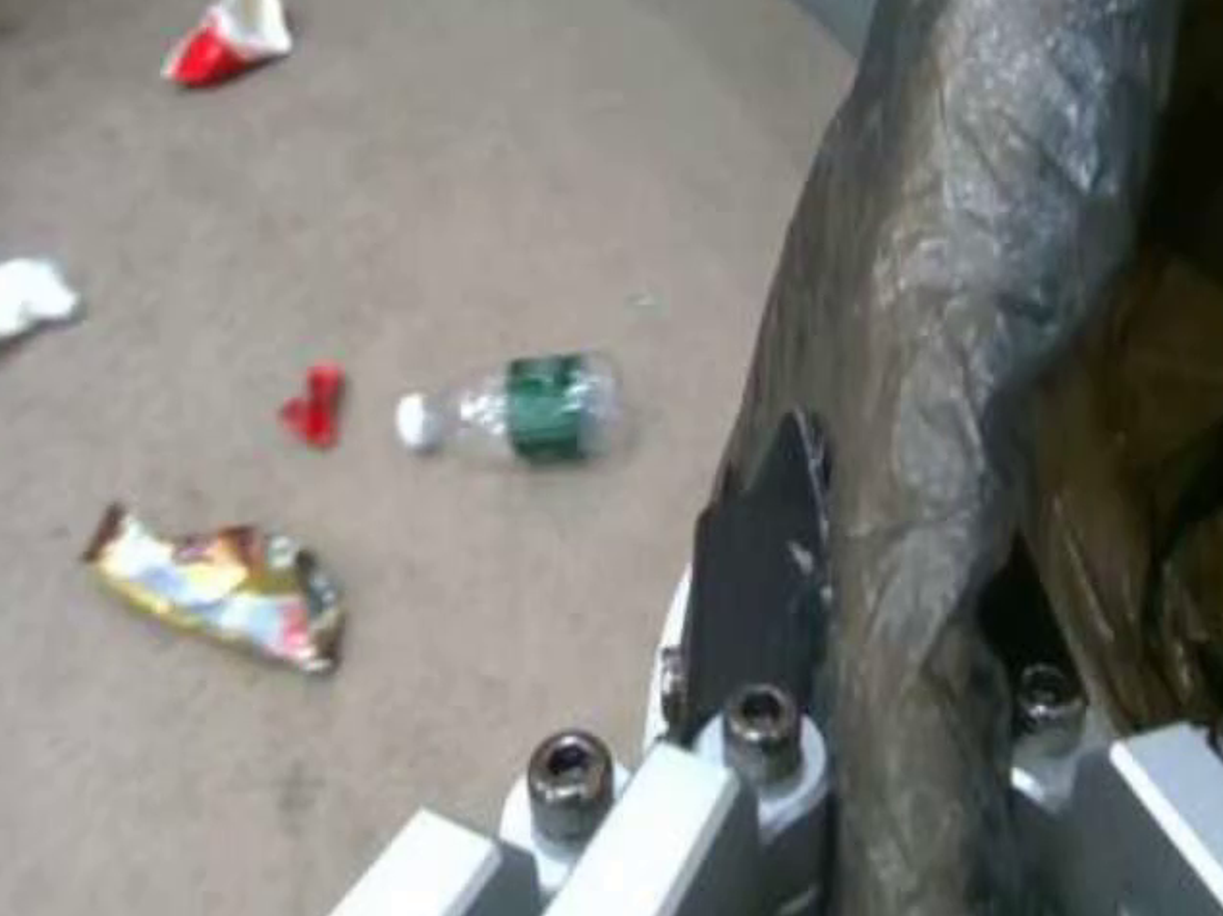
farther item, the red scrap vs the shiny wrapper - The red scrap.
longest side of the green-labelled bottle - 17.7 centimetres.
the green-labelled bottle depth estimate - 68.3 centimetres.
